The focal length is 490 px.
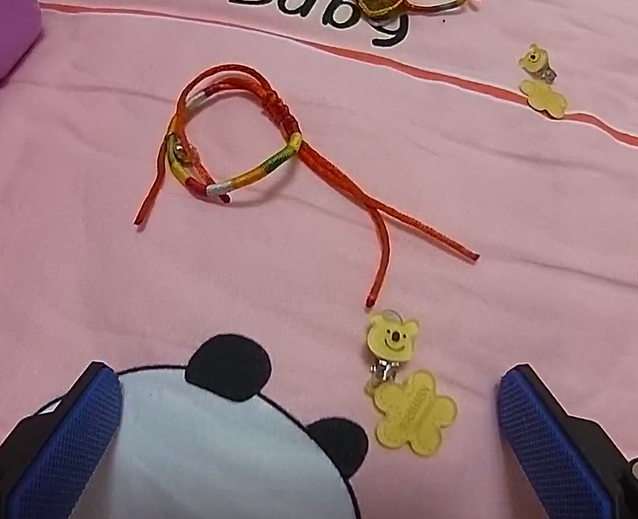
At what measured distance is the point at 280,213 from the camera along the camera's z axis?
0.136m

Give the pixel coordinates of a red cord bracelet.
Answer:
[232, 144]

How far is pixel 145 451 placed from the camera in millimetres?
103

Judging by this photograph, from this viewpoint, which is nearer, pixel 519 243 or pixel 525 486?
pixel 525 486

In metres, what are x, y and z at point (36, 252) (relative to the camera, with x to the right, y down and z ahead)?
(-0.086, -0.001, 0.129)

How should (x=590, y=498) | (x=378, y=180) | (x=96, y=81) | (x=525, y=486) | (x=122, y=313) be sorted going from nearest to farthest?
1. (x=590, y=498)
2. (x=525, y=486)
3. (x=122, y=313)
4. (x=378, y=180)
5. (x=96, y=81)

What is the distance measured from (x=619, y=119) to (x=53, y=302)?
0.210 metres

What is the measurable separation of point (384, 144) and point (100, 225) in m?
0.092

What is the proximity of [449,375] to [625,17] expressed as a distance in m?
0.231

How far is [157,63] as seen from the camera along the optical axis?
0.171 m

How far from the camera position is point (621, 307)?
122 millimetres

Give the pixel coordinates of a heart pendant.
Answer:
(380, 0)

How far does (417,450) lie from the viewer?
0.344 feet

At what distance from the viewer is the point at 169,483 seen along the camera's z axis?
0.100 m

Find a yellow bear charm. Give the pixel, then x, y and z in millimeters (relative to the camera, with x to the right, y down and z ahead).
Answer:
(405,384), at (21, 30, 113)

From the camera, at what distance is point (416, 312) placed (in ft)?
0.400

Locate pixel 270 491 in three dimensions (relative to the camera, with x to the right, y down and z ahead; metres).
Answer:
(-0.011, 0.052, 0.100)

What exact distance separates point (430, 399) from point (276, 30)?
151 mm

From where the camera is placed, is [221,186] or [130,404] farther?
[221,186]

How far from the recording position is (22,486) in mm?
64
